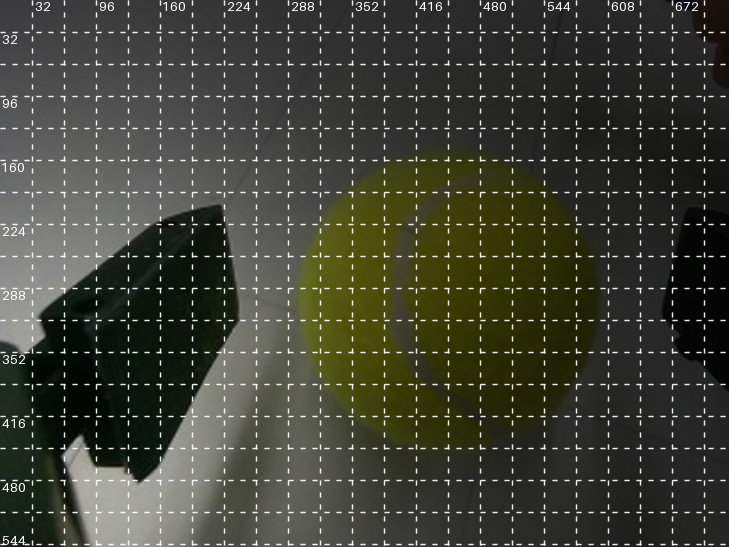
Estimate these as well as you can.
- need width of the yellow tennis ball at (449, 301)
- 6.0 cm
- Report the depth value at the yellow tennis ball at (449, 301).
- 8.3 cm
